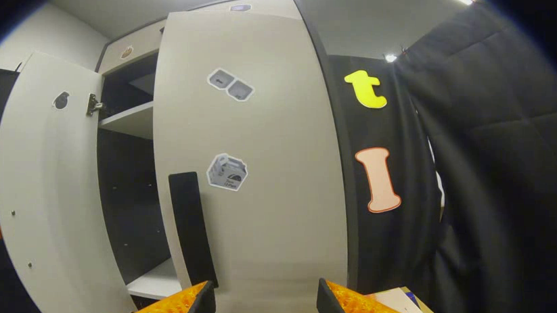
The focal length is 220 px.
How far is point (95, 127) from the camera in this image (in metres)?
0.371

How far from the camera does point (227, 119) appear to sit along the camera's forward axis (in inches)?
11.91

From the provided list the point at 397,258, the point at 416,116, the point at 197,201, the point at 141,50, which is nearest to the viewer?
the point at 197,201

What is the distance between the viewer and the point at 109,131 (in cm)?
42.9

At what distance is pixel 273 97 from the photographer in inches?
12.18

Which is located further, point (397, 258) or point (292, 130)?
point (397, 258)

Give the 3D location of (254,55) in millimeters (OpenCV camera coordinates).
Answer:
(-36, -195, 322)

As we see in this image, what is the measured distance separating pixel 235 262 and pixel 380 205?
745 mm

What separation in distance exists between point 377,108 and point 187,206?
0.993m

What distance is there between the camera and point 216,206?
28.4cm

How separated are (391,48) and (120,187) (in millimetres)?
1519

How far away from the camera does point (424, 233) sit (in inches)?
30.20

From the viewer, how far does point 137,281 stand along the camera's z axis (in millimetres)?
396

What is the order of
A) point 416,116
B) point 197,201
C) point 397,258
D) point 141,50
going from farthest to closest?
point 416,116
point 397,258
point 141,50
point 197,201

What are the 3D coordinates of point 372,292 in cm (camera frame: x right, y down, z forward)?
(45.3, 67.7, 72.4)

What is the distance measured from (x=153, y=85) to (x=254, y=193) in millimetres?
497

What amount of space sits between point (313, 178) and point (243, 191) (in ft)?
0.325

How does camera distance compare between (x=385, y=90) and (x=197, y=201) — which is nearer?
(x=197, y=201)

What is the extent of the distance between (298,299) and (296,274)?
58mm

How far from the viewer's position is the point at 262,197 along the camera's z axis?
29.0 centimetres

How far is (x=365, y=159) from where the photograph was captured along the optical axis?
34.61 inches

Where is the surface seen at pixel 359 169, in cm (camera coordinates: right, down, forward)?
(34.2, 5.2, 86.6)
